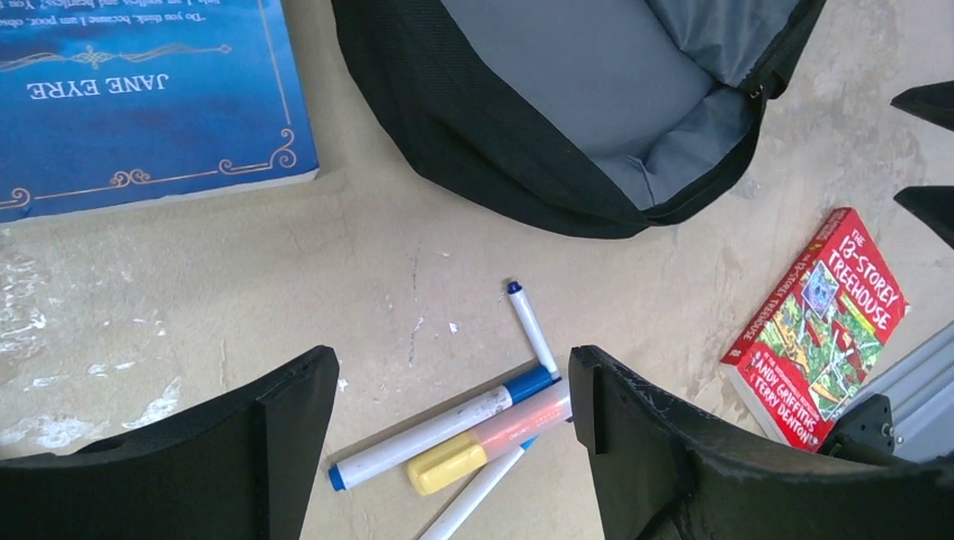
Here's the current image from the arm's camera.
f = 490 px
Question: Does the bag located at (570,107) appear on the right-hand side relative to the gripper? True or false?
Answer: true

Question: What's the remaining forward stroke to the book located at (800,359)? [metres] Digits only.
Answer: 0.143

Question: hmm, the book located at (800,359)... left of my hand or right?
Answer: right

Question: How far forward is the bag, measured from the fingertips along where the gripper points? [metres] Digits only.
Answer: 0.192

